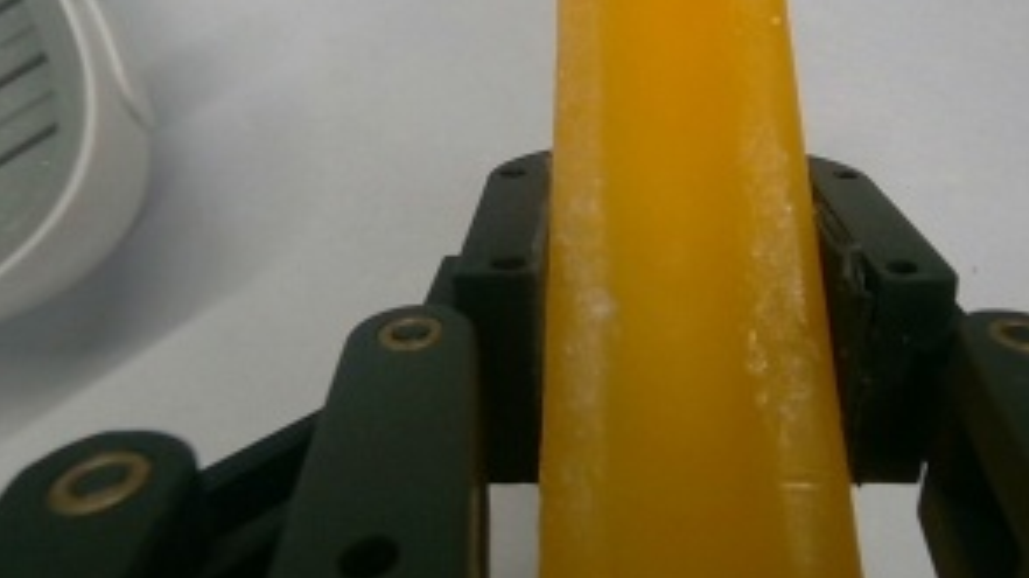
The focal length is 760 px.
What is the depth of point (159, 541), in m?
0.054
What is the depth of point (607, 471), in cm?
7.5
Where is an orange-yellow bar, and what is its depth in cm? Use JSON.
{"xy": [698, 523], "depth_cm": 7.3}
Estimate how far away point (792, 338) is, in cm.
8.2
